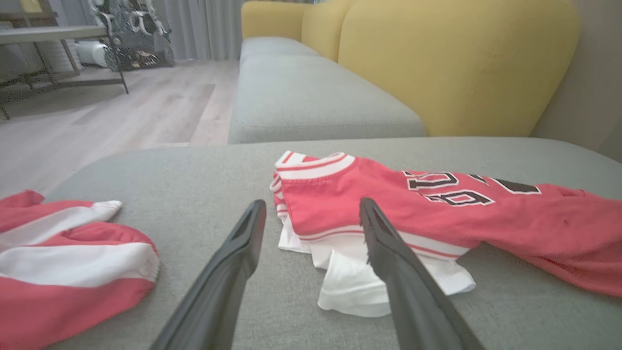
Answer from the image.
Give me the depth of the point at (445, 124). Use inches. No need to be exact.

27 inches.

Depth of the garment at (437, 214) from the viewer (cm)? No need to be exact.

21 centimetres.

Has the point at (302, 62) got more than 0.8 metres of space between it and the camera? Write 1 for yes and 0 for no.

1

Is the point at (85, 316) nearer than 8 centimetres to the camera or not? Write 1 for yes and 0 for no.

0

